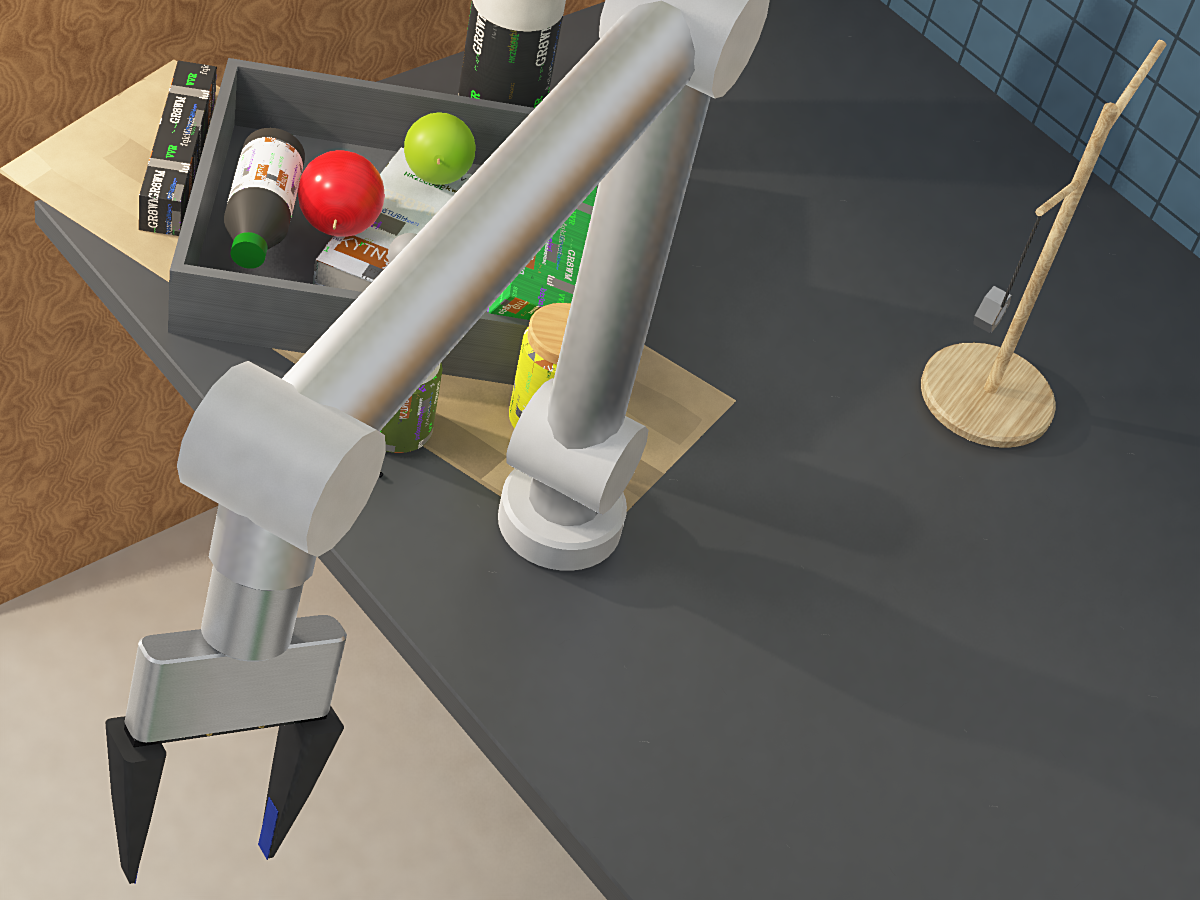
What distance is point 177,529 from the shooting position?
2947 mm

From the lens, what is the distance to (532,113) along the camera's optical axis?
136.0 centimetres

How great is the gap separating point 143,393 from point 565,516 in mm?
1106

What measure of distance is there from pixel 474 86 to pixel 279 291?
1.145 feet

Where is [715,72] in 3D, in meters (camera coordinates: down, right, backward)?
(-0.248, 0.076, -1.412)

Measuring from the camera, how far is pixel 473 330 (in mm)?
1869

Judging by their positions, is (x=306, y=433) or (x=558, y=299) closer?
(x=306, y=433)

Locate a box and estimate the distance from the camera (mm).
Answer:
[177,148], 1988 mm

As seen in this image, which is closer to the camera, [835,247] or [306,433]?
[306,433]

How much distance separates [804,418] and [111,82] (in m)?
0.882

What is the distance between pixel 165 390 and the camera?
2737 millimetres

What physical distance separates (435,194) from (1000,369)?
21.66 inches

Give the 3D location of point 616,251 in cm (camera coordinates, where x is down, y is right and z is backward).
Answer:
(-14.4, 1.2, -155.6)

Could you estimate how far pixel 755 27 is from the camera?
144.9cm

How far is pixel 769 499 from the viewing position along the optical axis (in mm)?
1875

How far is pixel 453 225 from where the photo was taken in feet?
4.214

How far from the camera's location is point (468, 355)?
1.892 metres

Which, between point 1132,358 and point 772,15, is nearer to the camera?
point 1132,358
